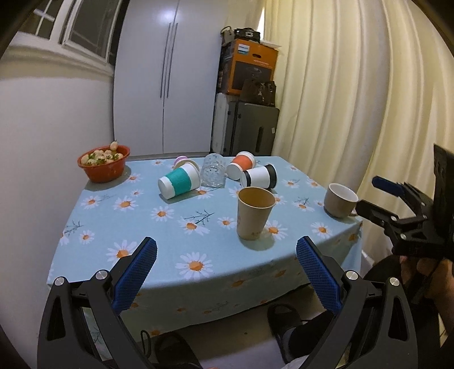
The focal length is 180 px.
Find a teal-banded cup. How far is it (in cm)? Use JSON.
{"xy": [179, 184], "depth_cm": 40.7}
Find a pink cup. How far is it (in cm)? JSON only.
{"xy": [181, 160], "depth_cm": 46.2}
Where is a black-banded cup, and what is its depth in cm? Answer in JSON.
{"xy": [260, 176], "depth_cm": 48.0}
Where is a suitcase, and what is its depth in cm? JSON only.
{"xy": [250, 127], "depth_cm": 135.1}
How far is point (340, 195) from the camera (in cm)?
45.5
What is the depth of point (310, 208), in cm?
45.6
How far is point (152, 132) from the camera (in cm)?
155.8
